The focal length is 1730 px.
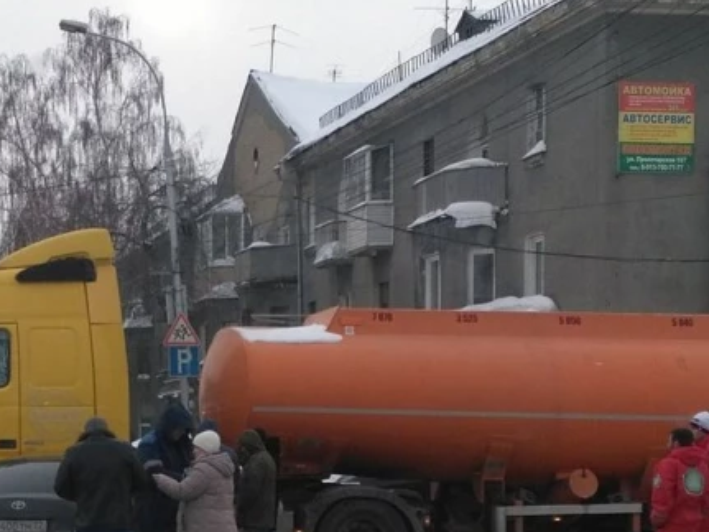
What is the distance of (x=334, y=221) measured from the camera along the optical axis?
4884 centimetres

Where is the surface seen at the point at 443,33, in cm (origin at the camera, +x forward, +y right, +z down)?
(4949, 254, -662)

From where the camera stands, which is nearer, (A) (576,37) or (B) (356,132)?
(A) (576,37)

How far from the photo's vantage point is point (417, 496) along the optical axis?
18848mm

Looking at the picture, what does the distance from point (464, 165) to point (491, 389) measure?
19448 millimetres

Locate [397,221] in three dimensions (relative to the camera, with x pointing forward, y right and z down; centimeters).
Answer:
(4457, 110, -114)

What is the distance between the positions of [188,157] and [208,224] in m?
4.32

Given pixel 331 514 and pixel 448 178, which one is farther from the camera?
pixel 448 178

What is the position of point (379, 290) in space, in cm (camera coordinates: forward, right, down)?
(4642, 66, 66)

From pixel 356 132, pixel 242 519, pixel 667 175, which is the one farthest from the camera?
pixel 356 132

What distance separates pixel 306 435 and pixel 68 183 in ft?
116

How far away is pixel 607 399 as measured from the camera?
19.0 meters

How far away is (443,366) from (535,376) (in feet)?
3.41

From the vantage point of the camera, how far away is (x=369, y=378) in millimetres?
18496

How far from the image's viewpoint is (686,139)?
1292 inches

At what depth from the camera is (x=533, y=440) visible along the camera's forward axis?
1890 cm

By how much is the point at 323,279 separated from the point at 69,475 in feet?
126

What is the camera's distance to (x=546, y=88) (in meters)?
35.4

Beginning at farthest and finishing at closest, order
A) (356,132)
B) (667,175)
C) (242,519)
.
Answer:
(356,132), (667,175), (242,519)

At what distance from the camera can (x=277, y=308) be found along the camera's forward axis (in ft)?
181

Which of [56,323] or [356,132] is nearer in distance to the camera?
[56,323]

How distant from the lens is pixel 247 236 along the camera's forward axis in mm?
59350

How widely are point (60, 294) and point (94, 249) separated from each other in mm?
628
